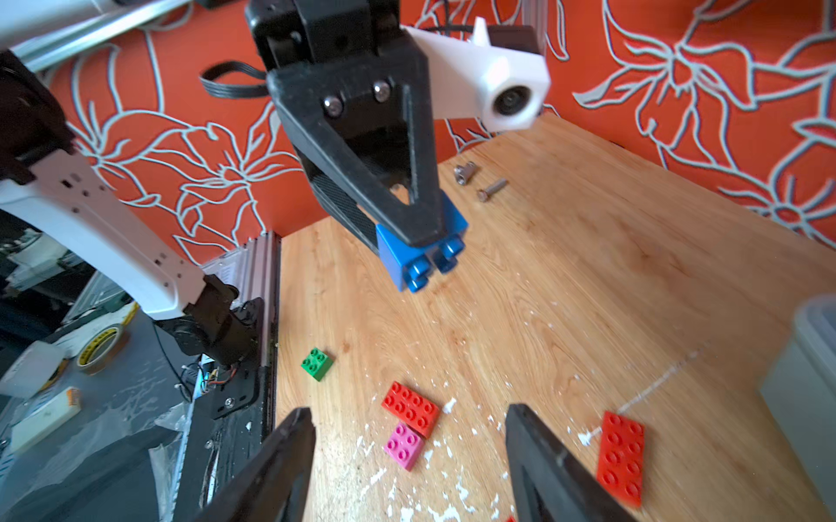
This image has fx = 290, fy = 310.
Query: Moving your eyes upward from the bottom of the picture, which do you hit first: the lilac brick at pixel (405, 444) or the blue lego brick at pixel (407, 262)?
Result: the lilac brick
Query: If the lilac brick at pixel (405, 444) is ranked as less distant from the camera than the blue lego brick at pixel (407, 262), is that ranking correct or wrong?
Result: wrong
